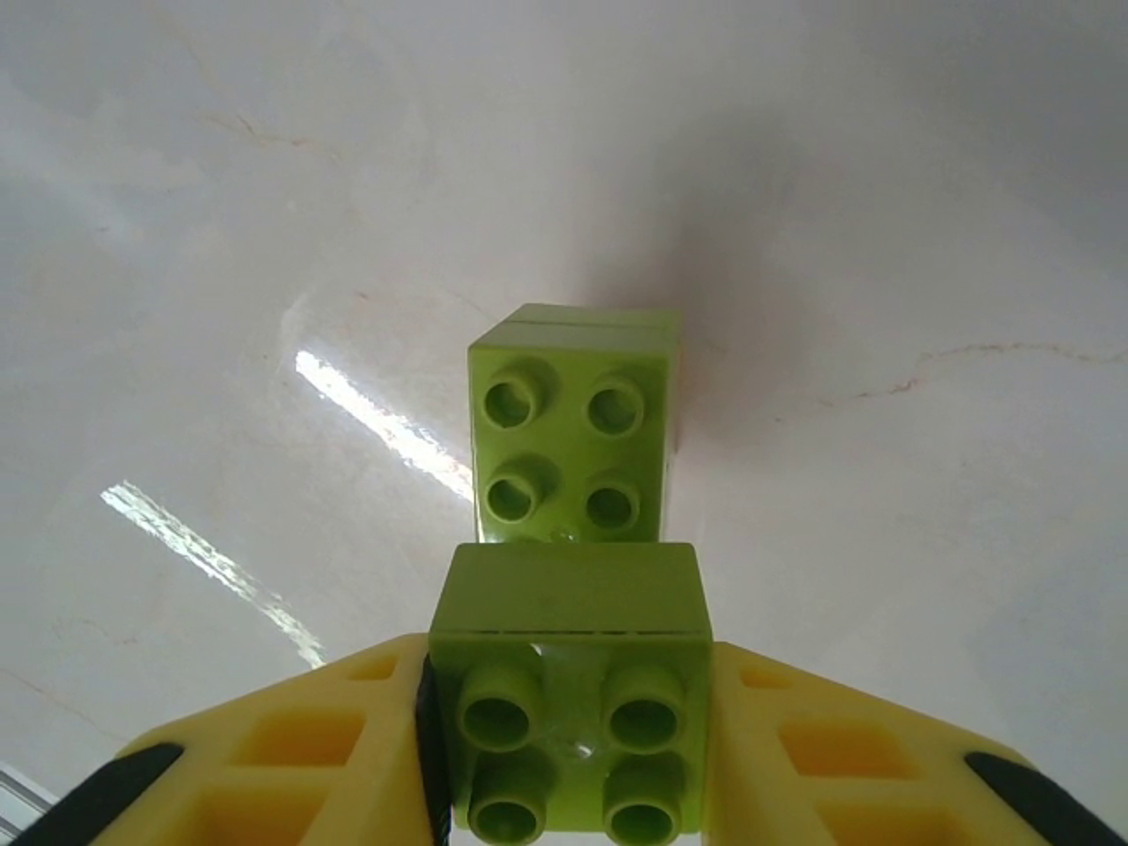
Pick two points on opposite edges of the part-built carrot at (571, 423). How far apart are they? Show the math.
Physical size ≈ 3.1 cm
Opposite edges: (471, 423), (670, 423)
Size in pixels = 670 − 471 = 199 px
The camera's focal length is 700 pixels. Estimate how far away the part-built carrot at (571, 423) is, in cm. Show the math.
Distance from the camera = focal length × physical size / size in pixels = 700 × 3.1 / 199 = 10.9 cm
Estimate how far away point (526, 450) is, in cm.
10.9
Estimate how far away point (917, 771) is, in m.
0.061
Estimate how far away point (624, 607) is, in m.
0.081
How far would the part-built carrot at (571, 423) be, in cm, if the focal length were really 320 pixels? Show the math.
Distance from the camera = focal length × physical size / size in pixels = 320 × 3.1 / 199 = 5.0 cm
